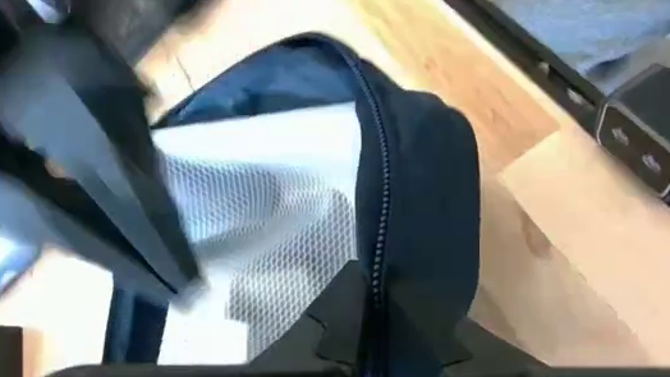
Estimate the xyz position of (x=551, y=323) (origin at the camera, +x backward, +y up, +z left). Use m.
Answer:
(-0.207, -0.069, -0.110)

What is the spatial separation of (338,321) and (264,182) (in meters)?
0.095

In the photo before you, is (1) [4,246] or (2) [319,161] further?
(1) [4,246]

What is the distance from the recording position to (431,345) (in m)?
0.062

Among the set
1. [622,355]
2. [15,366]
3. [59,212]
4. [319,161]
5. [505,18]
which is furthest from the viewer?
[15,366]

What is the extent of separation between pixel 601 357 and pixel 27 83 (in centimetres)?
25.1

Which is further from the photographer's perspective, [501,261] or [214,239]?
[501,261]

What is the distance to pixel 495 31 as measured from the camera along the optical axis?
0.278 m

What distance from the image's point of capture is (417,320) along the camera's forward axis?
70 millimetres

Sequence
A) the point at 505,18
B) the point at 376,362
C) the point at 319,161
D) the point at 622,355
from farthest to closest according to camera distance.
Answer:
the point at 505,18 → the point at 622,355 → the point at 319,161 → the point at 376,362

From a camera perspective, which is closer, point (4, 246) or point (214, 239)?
point (214, 239)

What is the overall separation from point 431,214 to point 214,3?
42.8cm

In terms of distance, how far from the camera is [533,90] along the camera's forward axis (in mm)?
252

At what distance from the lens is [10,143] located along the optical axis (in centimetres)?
12.8

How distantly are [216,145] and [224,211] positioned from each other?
0.085 feet

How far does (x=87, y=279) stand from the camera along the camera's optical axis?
16.43 inches

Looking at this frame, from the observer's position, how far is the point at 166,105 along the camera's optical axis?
441 millimetres

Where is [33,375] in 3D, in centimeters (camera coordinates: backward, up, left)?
(-41.0, -19.1, 30.8)

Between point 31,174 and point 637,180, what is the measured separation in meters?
0.259

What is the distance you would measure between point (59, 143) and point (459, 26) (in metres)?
0.260

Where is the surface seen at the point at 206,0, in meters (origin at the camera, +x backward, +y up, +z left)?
(-0.468, 0.209, 0.144)

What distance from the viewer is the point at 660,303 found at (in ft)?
0.618

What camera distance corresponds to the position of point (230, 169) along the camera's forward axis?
159mm
